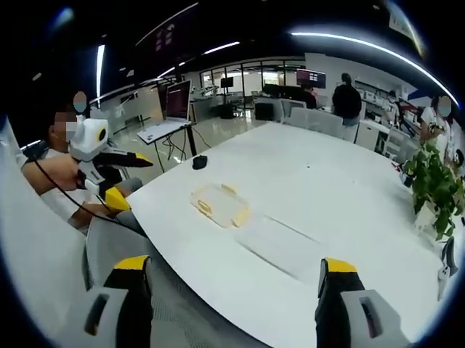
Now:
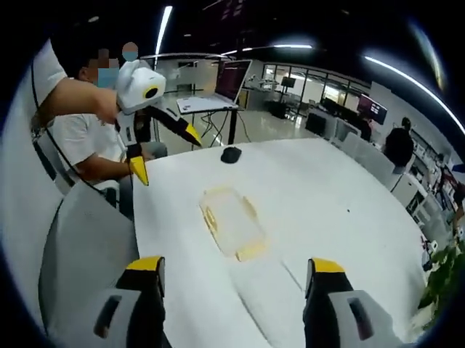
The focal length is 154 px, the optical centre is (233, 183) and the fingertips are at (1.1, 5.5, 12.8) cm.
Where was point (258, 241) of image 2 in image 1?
[244, 209]
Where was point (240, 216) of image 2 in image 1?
[224, 198]
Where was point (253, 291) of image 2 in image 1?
[254, 241]
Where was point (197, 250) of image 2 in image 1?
[203, 231]
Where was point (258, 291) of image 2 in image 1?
[258, 240]
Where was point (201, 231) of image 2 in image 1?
[200, 219]
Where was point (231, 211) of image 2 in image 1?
[216, 198]
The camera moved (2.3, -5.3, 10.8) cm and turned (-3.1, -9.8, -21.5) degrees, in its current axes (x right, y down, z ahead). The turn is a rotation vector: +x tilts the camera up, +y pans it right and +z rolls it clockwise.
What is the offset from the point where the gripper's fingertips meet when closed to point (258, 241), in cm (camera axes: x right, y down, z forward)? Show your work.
Match in image 1: (244, 209)
Lens distortion: too large to triangulate
Depth ~ 30.7 cm
Right of the camera ~ 5.4 cm
Down from the camera ~ 12.4 cm
From the fingertips = (right, down, depth) - fingertips = (5.4, 12.4, 30.7) - (1.1, 5.5, 12.8) = (4.3, 6.9, 17.9) cm
Would the fingertips close on that exact spot? no
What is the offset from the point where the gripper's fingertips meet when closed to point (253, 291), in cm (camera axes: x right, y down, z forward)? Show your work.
Match in image 1: (254, 241)
Lens distortion: too large to triangulate
Depth ~ 22.2 cm
Right of the camera ~ 3.7 cm
Down from the camera ~ 19.3 cm
From the fingertips = (right, down, depth) - fingertips = (3.7, 19.3, 22.2) - (1.1, 5.5, 12.8) = (2.6, 13.8, 9.4) cm
Would the fingertips close on that exact spot? no
